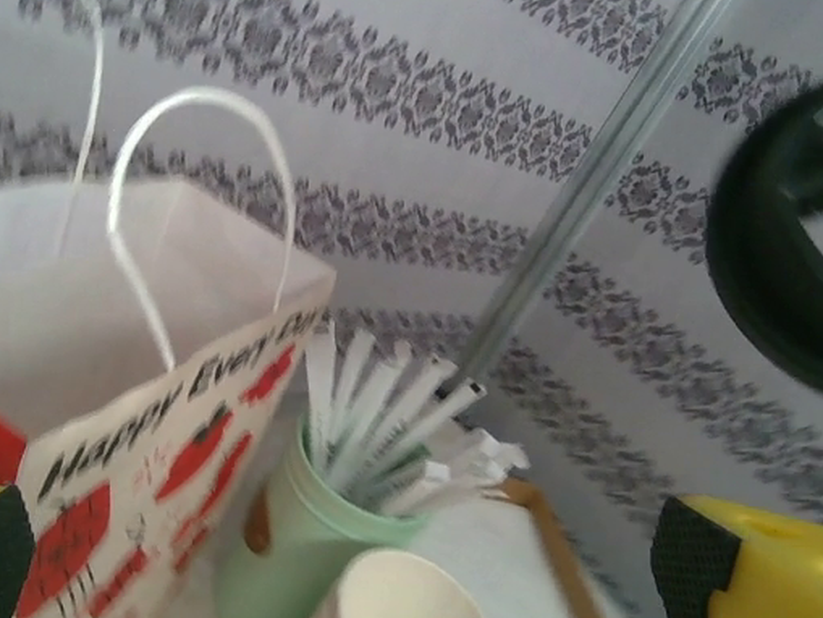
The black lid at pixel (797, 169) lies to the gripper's right.
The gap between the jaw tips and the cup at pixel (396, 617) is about 30.1 centimetres.
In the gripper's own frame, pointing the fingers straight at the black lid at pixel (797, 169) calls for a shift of 10.5 centimetres to the right and 3.4 centimetres up.
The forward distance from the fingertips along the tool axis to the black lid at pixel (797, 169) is 7.5 centimetres.
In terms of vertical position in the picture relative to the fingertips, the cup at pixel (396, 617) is further down.
